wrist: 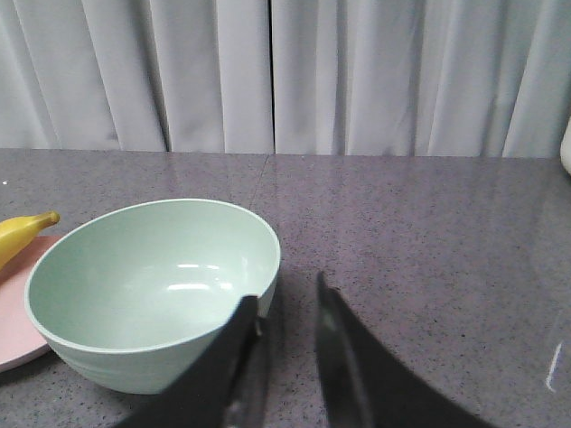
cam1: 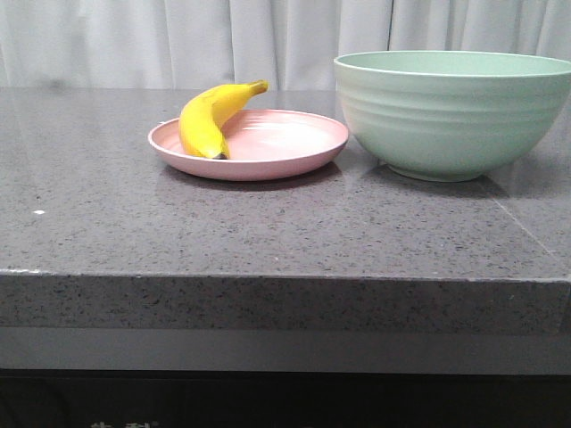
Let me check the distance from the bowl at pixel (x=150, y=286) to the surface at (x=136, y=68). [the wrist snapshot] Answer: 43.1 cm
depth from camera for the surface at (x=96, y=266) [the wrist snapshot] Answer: 41.5 cm
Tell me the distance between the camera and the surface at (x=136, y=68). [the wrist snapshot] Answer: 72.5 cm
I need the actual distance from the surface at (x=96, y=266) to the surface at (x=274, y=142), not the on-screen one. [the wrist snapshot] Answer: 43.4 cm
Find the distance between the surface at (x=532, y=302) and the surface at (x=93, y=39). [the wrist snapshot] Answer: 70.5 cm
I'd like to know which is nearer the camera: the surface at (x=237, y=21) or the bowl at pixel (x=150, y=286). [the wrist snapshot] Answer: the bowl at pixel (x=150, y=286)
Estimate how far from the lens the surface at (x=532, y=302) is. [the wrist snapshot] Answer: 45.1 cm
